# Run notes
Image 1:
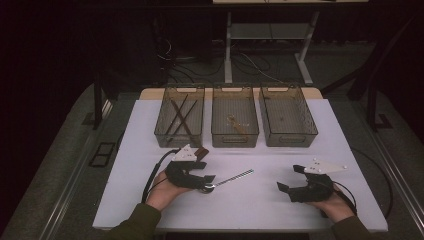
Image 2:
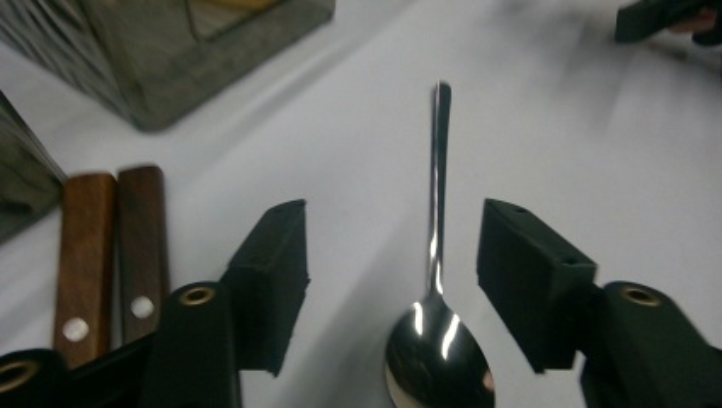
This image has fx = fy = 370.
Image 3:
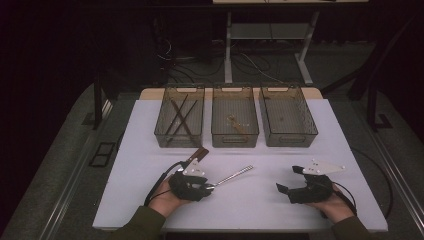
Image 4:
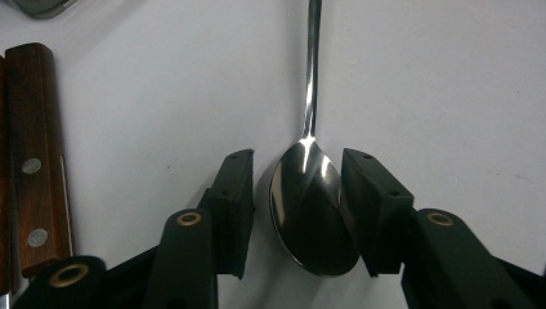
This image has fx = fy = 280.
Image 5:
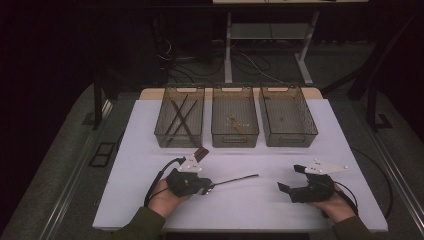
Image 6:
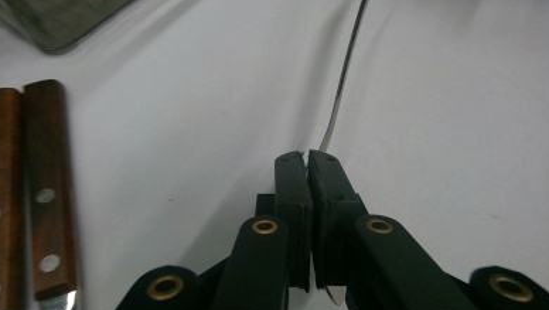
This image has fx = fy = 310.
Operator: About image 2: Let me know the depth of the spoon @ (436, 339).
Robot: approx. 12.8 centimeters
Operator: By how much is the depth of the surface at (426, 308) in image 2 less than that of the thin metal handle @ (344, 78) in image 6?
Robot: 3.7 centimeters
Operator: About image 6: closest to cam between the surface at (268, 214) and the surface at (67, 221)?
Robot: the surface at (268, 214)
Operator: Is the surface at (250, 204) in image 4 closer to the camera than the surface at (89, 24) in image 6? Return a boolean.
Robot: true
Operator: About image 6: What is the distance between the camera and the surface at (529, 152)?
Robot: approx. 16.5 centimeters
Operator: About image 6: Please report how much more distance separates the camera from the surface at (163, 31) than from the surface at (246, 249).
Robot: approx. 11.7 centimeters
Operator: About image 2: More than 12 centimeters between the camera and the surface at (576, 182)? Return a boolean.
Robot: true
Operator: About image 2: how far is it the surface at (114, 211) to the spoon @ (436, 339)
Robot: approx. 12.6 centimeters
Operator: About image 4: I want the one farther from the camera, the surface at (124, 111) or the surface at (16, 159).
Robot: the surface at (124, 111)
